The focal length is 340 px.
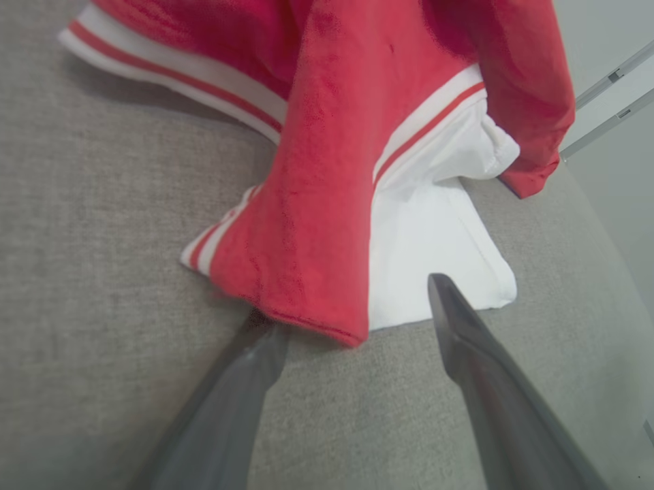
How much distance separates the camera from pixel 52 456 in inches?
2.95

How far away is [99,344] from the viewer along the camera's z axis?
8.7 cm

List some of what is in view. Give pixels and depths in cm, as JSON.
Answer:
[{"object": "white panel", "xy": [423, 251], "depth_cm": 16.0}]

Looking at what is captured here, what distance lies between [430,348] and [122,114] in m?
0.141

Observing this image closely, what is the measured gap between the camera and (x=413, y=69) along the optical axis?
123 mm

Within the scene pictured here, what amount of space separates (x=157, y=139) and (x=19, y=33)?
0.160 ft

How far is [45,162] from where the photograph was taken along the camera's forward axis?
94 mm

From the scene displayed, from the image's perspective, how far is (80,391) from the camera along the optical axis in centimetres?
8.1

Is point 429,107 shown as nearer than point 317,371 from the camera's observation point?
No

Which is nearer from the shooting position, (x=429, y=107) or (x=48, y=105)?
(x=48, y=105)

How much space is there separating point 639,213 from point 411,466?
1.203 metres

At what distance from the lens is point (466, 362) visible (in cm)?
7.2

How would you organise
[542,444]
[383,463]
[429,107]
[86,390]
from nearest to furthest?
[542,444]
[86,390]
[383,463]
[429,107]

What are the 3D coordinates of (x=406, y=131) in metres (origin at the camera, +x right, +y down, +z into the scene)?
(0.033, -0.047, 0.135)

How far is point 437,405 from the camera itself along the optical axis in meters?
0.131

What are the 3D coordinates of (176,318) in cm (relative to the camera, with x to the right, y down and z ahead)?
(-4.1, 2.0, 9.7)

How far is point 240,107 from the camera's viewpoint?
12.6cm
